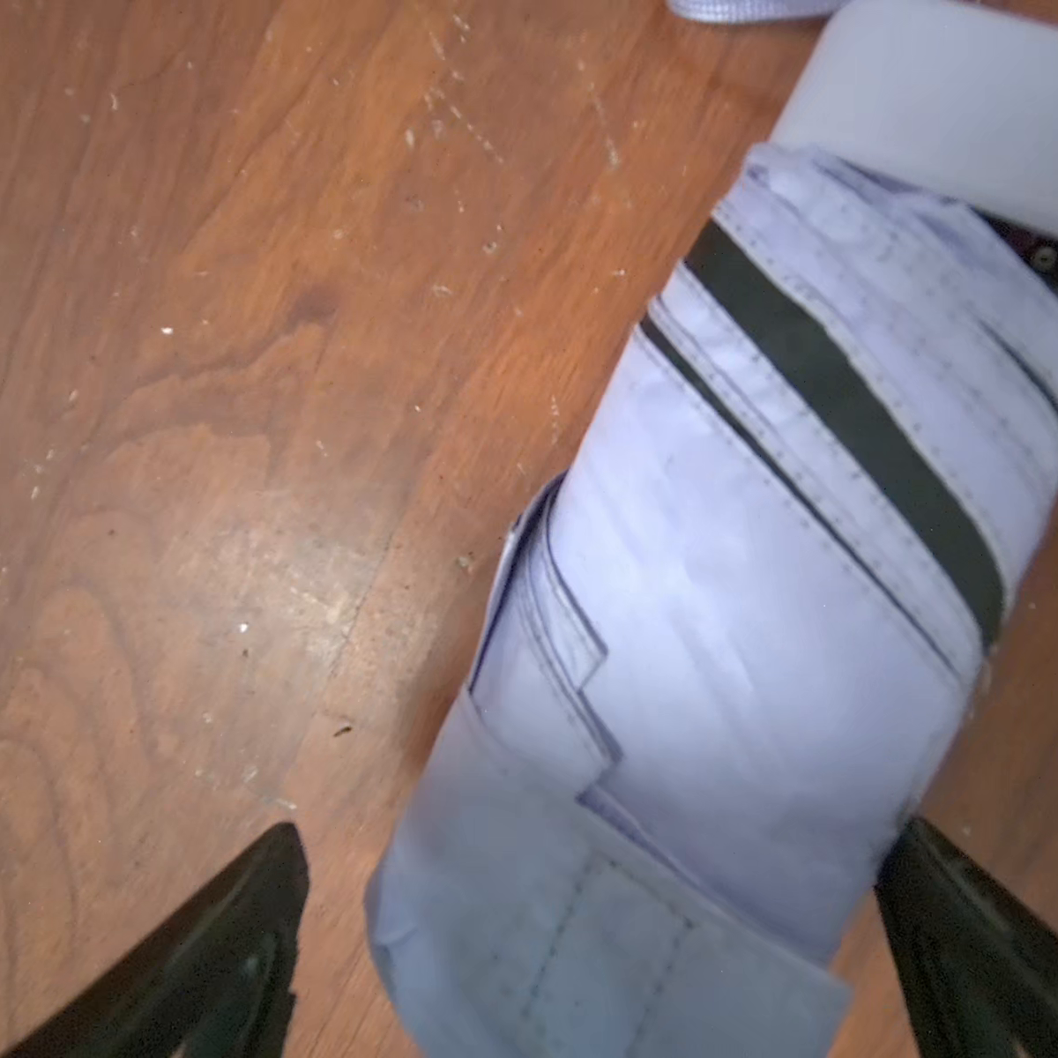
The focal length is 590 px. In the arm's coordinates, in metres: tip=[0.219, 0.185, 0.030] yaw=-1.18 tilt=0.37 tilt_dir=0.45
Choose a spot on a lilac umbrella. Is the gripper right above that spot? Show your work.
Lilac umbrella: pixel (745, 549)
Where the gripper would land: (612, 788)
Gap right in the picture ~ 0.017 m
Gap up in the picture ~ 0.049 m
Picture right, in the arm's axes = (cos(yaw), sin(yaw)) = (cos(-1.18), sin(-1.18)) = (0.381, -0.925)
Picture up, in the arm's axes = (-sin(yaw), cos(yaw)) = (0.925, 0.381)
Move = gap right * picture right + gap up * picture up = 0.017 * (0.381, -0.925) + 0.049 * (0.925, 0.381) = (0.052, 0.003) m
Goal = tip + move = (0.219, 0.185) + (0.052, 0.003) = (0.271, 0.188) m
Length of the move = sqrt(0.052**2 + 0.003**2) = 0.052 m
Lined up (within 0.02 m)? 0.052 >= 0.02, so no
